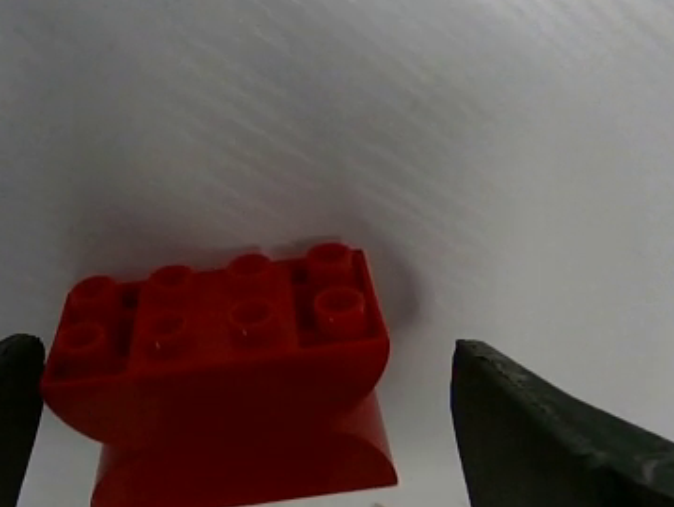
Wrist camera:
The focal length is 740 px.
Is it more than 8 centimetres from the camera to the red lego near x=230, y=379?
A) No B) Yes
B

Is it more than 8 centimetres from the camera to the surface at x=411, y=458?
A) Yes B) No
A

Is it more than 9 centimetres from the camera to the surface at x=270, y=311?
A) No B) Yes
B

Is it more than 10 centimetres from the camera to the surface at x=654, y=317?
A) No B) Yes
B

